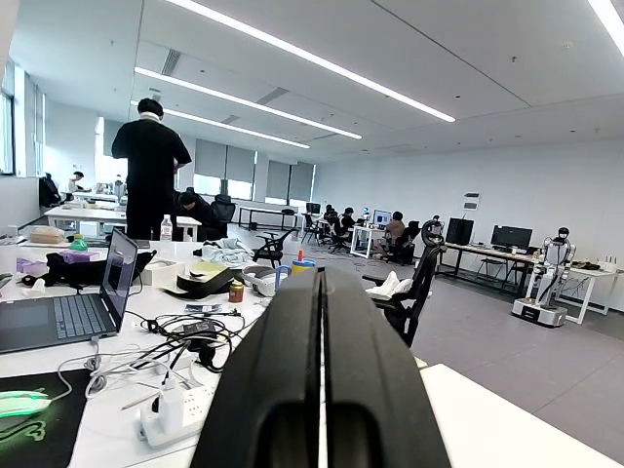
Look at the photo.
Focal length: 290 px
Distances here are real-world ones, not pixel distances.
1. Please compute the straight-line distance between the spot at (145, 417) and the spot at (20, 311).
633 millimetres
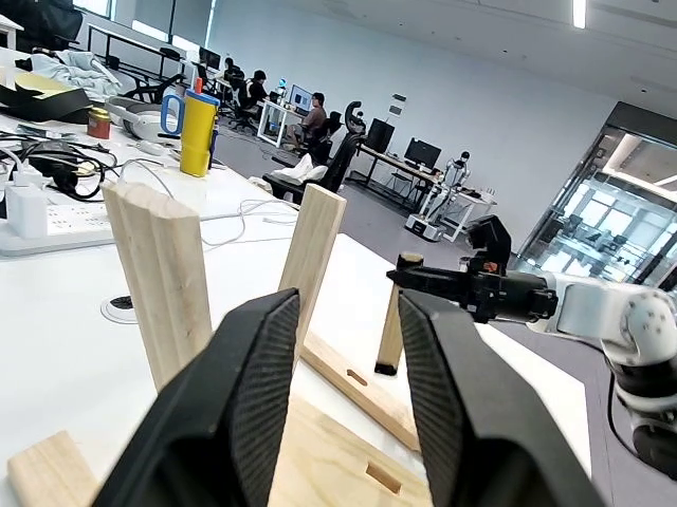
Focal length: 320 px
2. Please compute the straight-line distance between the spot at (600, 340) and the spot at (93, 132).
1186 millimetres
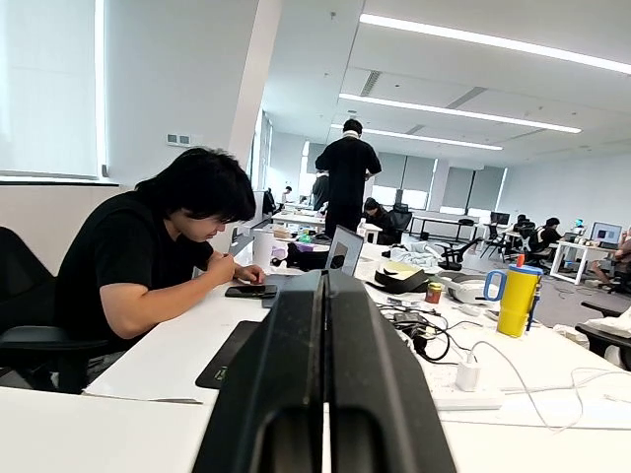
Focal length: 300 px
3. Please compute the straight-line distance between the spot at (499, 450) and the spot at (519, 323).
532 millimetres
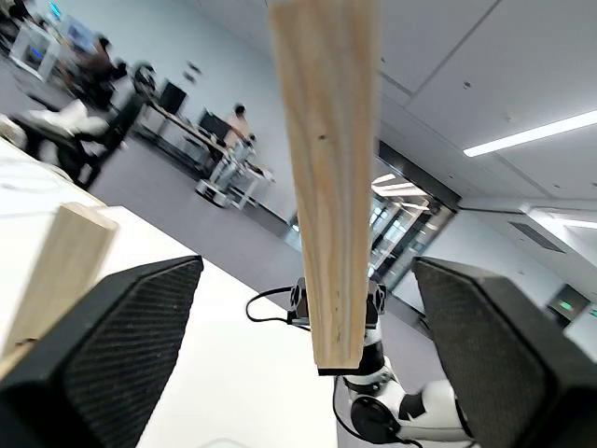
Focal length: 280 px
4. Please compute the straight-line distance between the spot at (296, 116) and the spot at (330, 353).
115 millimetres
